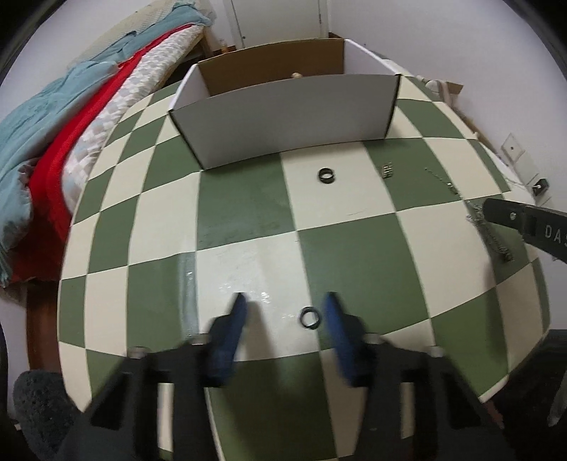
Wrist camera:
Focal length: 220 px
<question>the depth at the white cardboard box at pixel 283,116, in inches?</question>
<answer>I'd estimate 5.8 in.</answer>
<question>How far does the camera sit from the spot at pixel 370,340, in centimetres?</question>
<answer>I'd estimate 7.7 cm.</answer>
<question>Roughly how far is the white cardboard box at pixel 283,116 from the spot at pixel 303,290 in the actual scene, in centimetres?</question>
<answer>Looks like 12.8 cm.</answer>
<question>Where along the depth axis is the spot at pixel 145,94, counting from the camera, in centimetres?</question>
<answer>Depth: 43.8 cm.</answer>
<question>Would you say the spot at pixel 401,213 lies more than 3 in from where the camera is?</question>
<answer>yes</answer>
